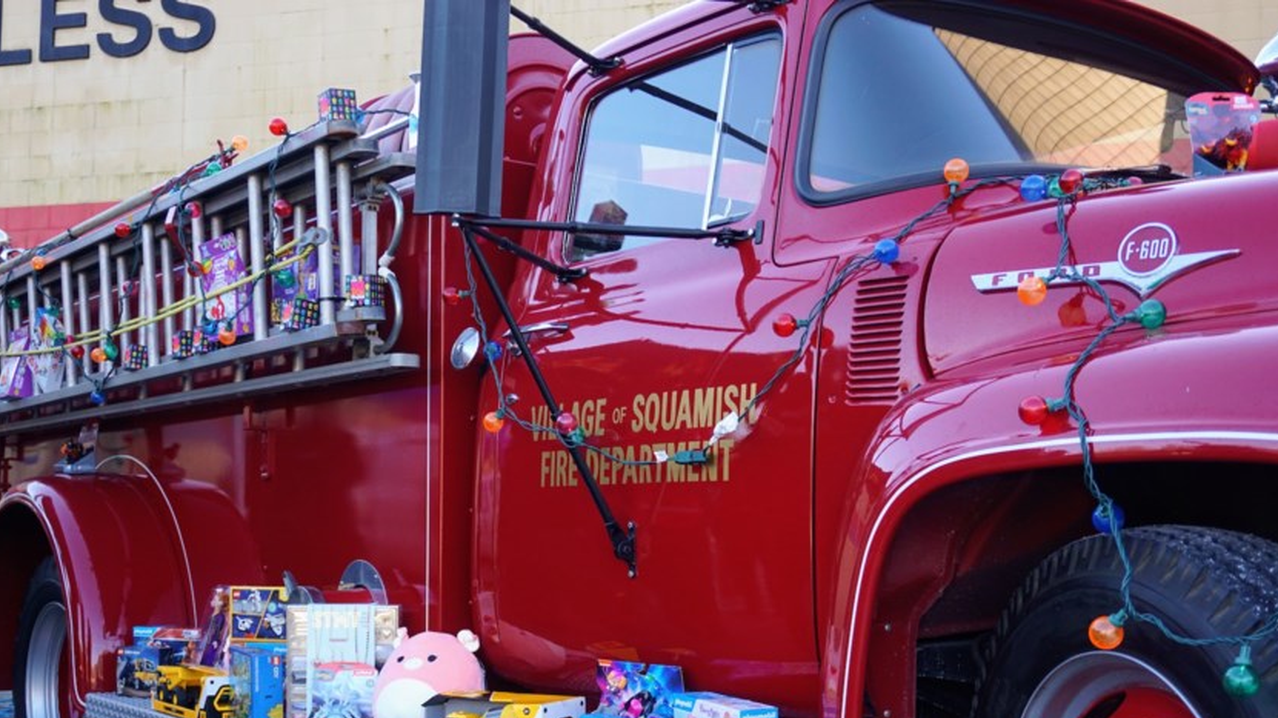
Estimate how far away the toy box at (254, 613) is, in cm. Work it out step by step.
Endpoints: (229, 613), (286, 613)
True size ≈ 16.6 cm
Size in pixels = 286 - 229 = 57 px
Focal length ≈ 1450 px
Depth = focal length · true size / size in pixels = 1450 · 16.6 / 57 = 422.3 cm
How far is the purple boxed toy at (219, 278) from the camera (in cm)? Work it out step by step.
Endpoints: (231, 234), (237, 338)
True size ≈ 31.5 cm
Size in pixels = √((237 - 231)² + (338 - 234)²) = 104 px
Depth = focal length · true size / size in pixels = 1450 · 31.5 / 104 = 439.2 cm
